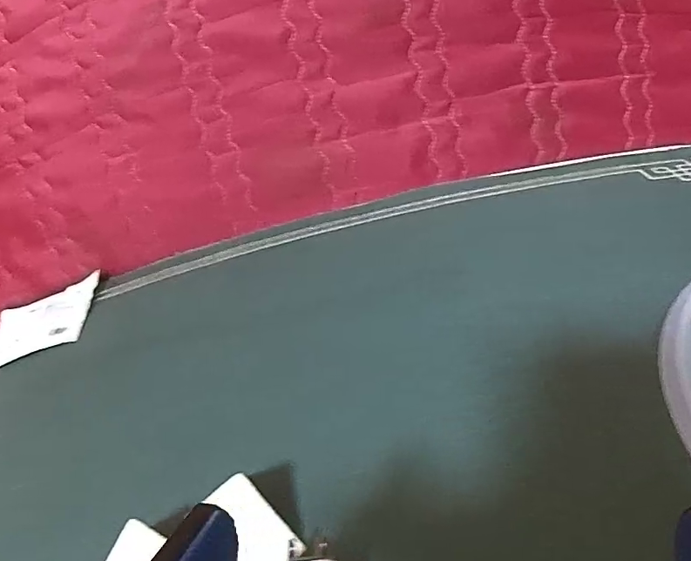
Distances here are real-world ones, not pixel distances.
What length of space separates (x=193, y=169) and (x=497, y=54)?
0.962 ft

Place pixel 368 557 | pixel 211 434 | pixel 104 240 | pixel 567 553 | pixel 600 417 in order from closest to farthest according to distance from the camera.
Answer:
1. pixel 567 553
2. pixel 368 557
3. pixel 600 417
4. pixel 211 434
5. pixel 104 240

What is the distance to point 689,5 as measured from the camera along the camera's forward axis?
40.2 cm

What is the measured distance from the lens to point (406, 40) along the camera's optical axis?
439mm

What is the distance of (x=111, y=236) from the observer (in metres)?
0.504

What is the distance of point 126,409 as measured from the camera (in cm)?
32.1

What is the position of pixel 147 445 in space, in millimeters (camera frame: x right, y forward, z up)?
(-117, 285, -89)

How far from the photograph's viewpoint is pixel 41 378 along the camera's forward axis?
0.394 m

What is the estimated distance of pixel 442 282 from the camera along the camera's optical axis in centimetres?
34.4

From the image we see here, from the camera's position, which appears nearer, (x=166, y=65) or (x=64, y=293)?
(x=166, y=65)

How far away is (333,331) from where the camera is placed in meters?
0.328

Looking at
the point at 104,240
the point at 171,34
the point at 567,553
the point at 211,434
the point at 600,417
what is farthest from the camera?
the point at 104,240

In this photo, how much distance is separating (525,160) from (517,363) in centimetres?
28.8

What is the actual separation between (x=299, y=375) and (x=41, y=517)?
181mm

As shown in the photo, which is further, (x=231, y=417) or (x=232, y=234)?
(x=232, y=234)

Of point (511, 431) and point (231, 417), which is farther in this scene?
point (231, 417)

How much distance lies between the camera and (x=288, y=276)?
408 millimetres

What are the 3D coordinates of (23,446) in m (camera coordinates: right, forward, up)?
(-0.236, 0.321, -0.105)

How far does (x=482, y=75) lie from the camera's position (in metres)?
0.451

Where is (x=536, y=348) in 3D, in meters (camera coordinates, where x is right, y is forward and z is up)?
(0.099, 0.265, -0.035)

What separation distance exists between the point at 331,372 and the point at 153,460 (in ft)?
0.370

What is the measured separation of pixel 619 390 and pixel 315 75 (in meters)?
0.364

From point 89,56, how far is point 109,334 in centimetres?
25.6
